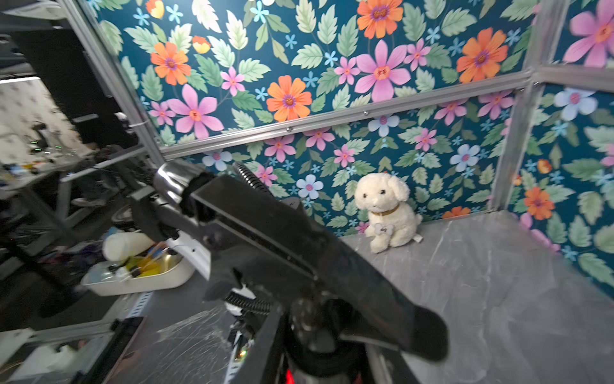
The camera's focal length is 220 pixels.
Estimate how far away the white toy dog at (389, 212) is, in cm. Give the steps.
True size: about 22.0 cm
Edge pixels: (377, 173), (399, 245)
Size in pixels = sqrt((399 - 377)^2 + (245 - 173)^2) = 75 px
Depth = focal length * true size / size in pixels = 220 * 22.0 / 75 = 64.5 cm
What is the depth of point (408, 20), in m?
0.494
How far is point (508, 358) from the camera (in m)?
0.415
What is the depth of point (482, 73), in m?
0.551
